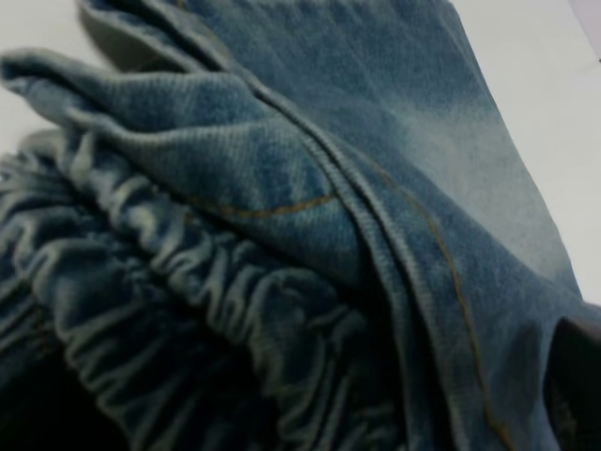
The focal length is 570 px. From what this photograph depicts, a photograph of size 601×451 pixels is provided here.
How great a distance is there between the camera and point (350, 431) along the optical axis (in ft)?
0.271

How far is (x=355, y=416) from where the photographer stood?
0.086 meters

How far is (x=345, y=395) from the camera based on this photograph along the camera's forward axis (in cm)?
9.1

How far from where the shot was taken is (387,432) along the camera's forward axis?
0.082 meters

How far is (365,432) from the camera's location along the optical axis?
0.083 metres

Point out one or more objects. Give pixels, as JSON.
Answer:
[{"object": "elastic waistband", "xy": [188, 284]}]
